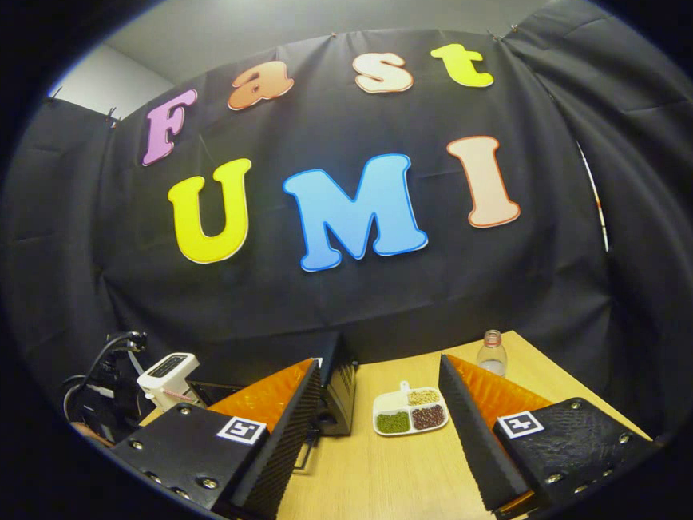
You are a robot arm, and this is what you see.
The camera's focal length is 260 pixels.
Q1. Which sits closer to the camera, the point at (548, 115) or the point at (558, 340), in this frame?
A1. That would be the point at (548, 115).

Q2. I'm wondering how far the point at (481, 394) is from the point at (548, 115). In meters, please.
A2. It's about 0.850 m.

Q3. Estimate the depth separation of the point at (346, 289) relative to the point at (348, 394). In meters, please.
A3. I'd say 0.155 m.

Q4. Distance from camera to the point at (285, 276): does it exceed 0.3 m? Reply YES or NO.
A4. YES

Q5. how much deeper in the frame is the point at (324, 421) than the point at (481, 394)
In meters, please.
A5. By about 0.300 m.

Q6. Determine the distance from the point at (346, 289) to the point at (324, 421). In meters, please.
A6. About 0.358 m apart.

